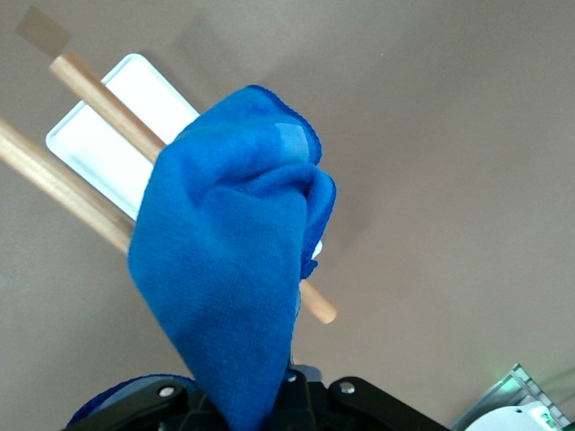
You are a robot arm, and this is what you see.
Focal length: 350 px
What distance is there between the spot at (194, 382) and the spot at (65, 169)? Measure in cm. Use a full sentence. The Euclidean distance from the spot at (194, 382) to the spot at (65, 169) measures 13.0 cm.
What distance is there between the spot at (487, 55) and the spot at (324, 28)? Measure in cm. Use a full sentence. The Euclidean distance from the spot at (487, 55) to the spot at (324, 28) measures 17.0 cm.
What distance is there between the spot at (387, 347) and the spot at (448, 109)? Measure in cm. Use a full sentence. The Euclidean distance from the spot at (387, 347) to the spot at (448, 109) measures 28.1 cm.
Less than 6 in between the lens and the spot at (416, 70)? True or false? False.
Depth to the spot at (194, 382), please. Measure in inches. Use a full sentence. In camera coordinates, the spot at (194, 382) has a depth of 4.6 in.
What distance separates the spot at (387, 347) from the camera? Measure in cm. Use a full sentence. The distance between the lens and the spot at (387, 347) is 42.4 cm.
